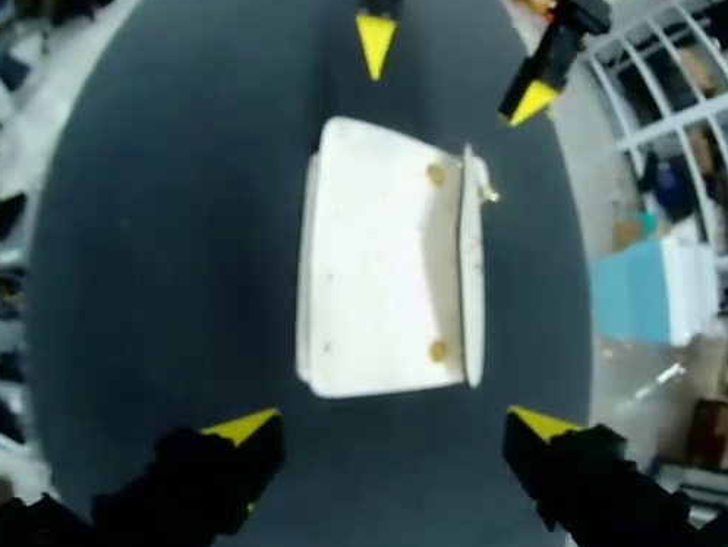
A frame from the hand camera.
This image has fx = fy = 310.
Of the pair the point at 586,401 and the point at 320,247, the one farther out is the point at 586,401.
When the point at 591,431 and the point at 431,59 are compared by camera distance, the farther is the point at 431,59.
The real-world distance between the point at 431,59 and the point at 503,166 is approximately 180 mm.
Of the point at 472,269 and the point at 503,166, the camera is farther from the point at 503,166.
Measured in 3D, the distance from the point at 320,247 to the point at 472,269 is 120 mm.
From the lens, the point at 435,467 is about 262 mm away.
